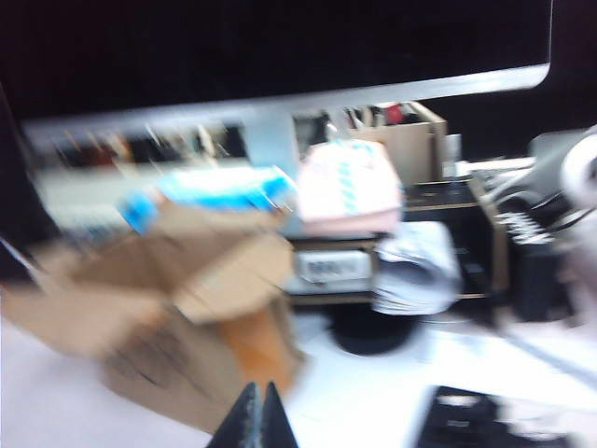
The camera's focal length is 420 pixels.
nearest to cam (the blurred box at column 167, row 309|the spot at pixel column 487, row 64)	the blurred box at column 167, row 309
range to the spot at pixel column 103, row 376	18.7 in
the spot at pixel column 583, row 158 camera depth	20.1 in
